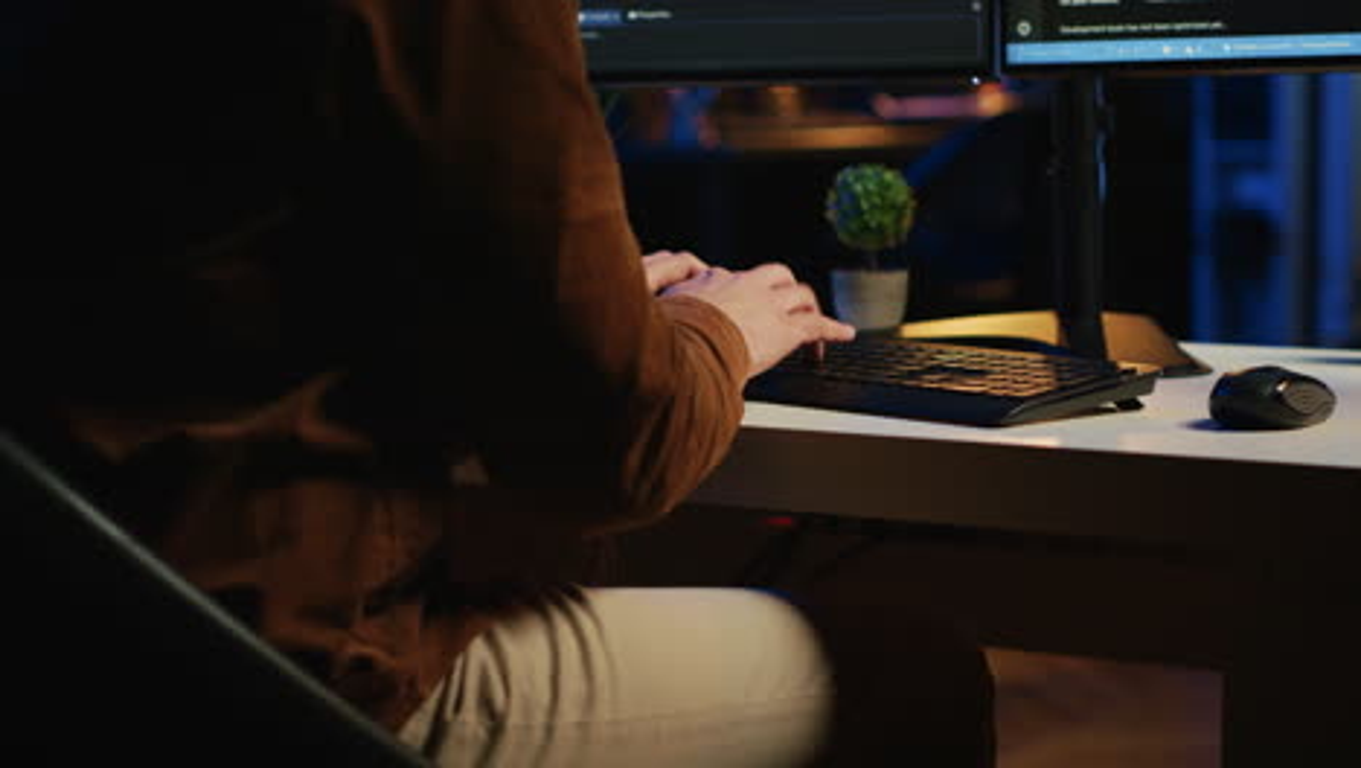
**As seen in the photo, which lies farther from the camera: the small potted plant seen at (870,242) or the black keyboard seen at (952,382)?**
the small potted plant

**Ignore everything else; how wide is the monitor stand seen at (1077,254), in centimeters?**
21.2 centimeters

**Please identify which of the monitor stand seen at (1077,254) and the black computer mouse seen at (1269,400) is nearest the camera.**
the black computer mouse

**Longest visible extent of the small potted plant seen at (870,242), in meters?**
0.168 meters

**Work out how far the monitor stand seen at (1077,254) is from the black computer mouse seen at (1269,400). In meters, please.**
0.518 meters

